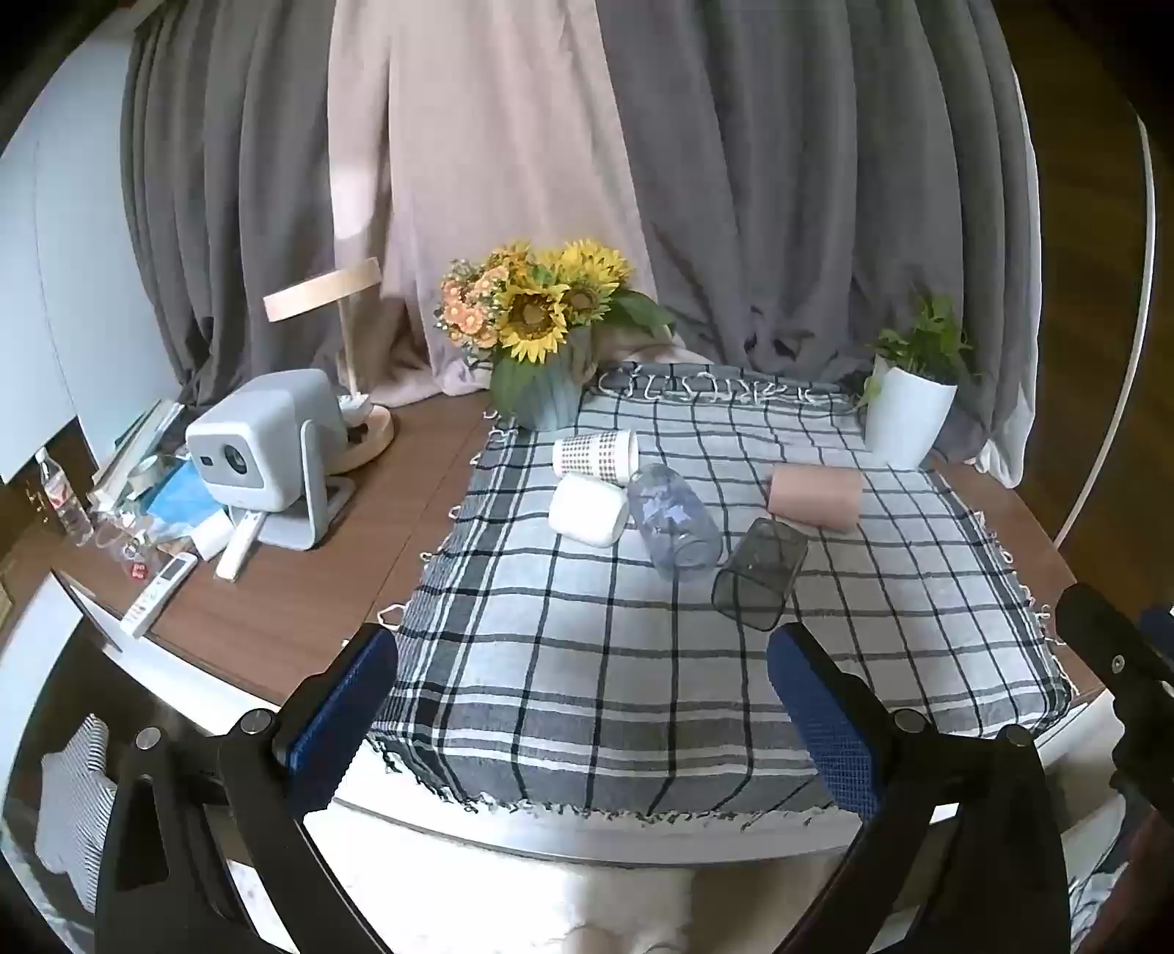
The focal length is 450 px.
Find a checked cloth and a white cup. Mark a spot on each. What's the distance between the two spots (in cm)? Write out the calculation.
Checked cloth: pixel (560, 674), depth ≈ 35.4 cm
White cup: pixel (588, 511), depth ≈ 44.3 cm
Gap in the image plane ≈ 13.4 cm
Depth gap = 44.3 − 35.4 = 8.9 cm
Straight-line distance = √(gap in the image plane² + depth gap²) = √(13.4² + 8.9²) = 16.1 cm
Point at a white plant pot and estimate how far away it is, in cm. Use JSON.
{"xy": [907, 415], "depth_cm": 51.9}
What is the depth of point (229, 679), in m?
0.335
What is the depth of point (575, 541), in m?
0.479
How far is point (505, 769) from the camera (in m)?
0.307
